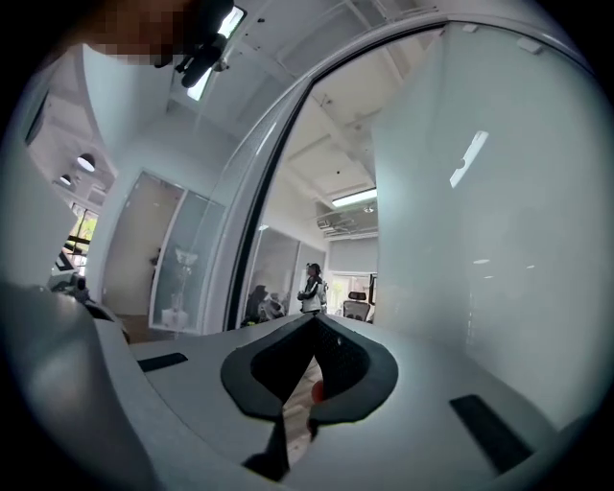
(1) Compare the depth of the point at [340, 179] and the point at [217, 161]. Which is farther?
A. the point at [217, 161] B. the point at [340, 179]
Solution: B.
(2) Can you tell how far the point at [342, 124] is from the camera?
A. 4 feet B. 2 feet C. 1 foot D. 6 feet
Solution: D.
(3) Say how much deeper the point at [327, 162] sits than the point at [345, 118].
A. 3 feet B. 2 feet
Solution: A.
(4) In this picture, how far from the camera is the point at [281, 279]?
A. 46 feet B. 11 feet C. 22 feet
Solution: B.
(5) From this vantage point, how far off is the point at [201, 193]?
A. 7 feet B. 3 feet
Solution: A.
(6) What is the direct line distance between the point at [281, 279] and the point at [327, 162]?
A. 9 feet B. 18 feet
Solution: A.
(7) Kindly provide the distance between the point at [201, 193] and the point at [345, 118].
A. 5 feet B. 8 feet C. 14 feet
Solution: B.
